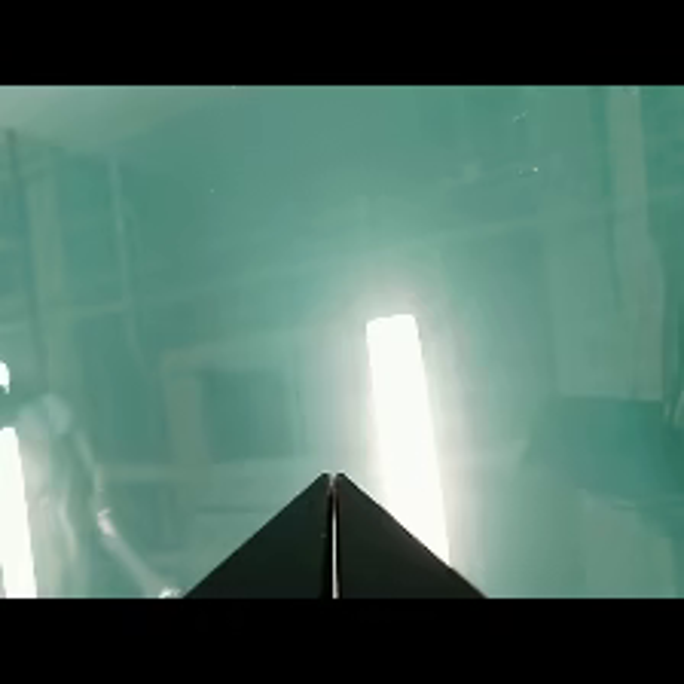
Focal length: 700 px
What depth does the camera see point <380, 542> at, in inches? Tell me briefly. Close to 4.9 inches.
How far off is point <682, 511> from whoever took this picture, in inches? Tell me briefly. Roughly 9.6 inches from the viewpoint.
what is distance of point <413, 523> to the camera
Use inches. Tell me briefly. Around 11.2 inches.
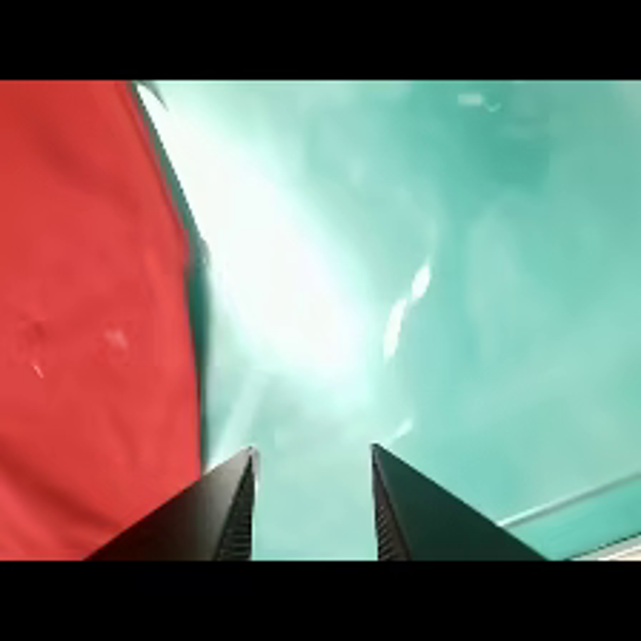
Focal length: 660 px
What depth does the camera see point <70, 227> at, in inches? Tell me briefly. Close to 10.6 inches.
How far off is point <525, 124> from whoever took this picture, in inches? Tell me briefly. Roughly 8.8 inches from the viewpoint.
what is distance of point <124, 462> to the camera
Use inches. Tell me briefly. Around 13.1 inches.
